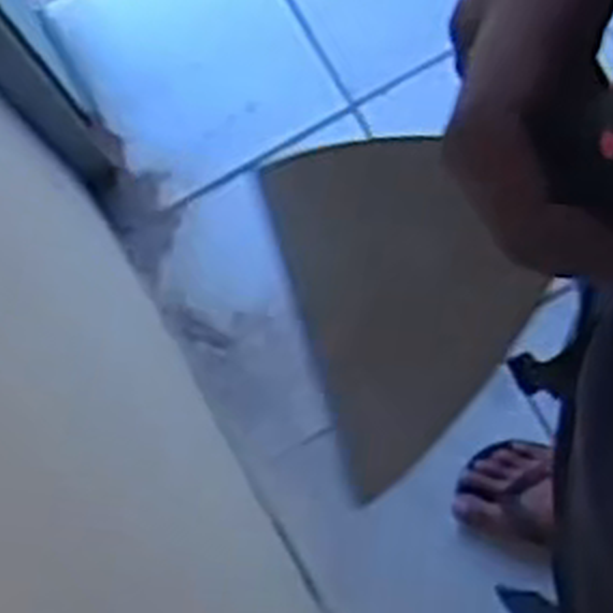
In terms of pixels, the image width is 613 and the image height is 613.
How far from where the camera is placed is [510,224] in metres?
0.274

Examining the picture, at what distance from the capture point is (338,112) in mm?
1547

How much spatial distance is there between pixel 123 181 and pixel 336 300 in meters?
1.233

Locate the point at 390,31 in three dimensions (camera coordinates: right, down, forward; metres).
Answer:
(0.097, -0.319, 1.549)

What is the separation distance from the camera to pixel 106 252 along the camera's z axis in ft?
4.818

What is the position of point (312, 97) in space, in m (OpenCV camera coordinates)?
(0.008, -0.240, 1.549)

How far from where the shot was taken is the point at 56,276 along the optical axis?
4.670 feet

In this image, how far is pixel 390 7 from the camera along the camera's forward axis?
1.553 meters

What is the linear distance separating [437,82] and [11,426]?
610 millimetres

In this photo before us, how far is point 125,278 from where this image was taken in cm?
147.6

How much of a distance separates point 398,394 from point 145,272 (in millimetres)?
1203

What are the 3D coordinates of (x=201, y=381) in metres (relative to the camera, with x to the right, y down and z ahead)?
(-0.114, 0.081, 1.485)

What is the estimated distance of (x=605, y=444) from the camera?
1.496ft

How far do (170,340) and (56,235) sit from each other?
0.565 feet

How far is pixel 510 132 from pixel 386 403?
0.307ft

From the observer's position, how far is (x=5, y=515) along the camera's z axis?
138.4 centimetres

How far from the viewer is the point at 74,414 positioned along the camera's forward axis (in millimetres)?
1422
